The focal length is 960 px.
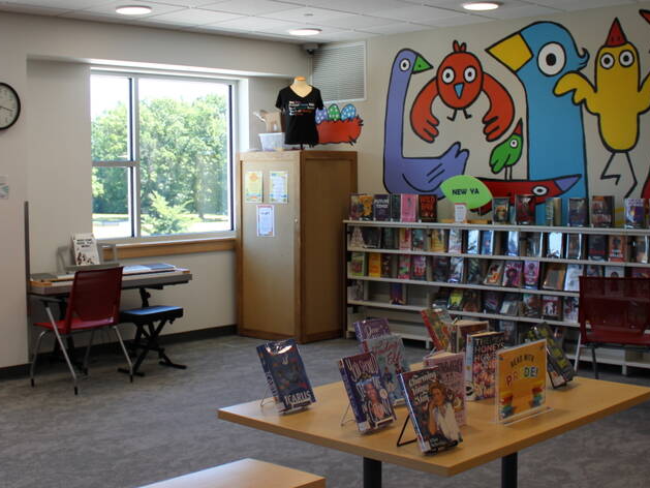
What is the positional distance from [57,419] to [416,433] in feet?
12.6

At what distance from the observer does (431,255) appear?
843 cm

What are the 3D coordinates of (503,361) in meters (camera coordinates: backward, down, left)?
(-3.19, 0.39, -0.59)

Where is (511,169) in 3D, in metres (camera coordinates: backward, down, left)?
(-8.17, -0.63, -1.56)

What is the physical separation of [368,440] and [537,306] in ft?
16.6

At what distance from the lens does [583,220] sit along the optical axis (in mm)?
7518

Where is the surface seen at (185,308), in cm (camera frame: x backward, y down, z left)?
(-889, 60, 130)

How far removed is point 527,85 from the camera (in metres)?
8.00

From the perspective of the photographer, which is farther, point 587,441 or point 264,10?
point 264,10

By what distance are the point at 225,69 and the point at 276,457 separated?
447 cm

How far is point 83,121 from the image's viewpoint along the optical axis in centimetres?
803

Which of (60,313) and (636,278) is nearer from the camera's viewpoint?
(636,278)

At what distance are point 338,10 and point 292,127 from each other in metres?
1.63

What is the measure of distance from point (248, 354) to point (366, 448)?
5394mm

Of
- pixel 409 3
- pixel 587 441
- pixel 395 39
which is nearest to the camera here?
pixel 587 441

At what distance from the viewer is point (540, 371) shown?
3.36 meters

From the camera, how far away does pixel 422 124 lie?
28.6 ft

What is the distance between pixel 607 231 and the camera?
7.27 meters

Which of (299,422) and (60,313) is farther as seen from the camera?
(60,313)

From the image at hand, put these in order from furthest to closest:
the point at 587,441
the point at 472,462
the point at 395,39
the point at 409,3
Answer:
the point at 395,39 → the point at 409,3 → the point at 587,441 → the point at 472,462

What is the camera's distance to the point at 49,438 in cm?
562

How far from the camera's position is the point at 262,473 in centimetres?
326

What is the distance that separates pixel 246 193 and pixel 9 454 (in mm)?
4240
